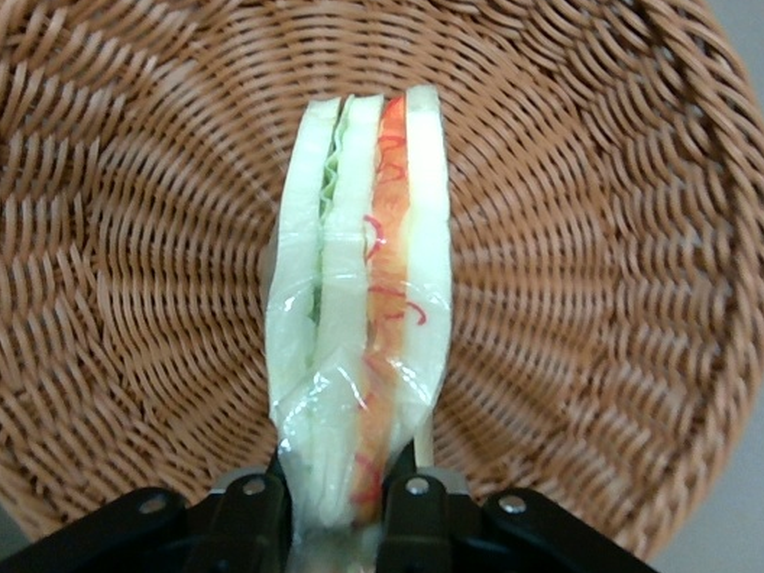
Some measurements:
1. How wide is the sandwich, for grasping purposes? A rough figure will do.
47 mm.
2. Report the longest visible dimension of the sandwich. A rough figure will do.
118 mm.
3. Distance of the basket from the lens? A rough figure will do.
217 mm.
